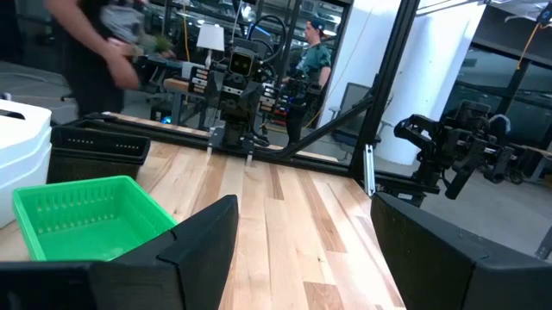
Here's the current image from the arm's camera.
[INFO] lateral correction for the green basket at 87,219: Left
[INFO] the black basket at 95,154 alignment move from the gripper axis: Left: 11.8 inches and down: 3.5 inches
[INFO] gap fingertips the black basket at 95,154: 17.5 inches
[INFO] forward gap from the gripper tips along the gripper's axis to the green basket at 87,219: 7.8 inches
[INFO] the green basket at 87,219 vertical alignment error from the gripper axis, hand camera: Down: 5.2 inches
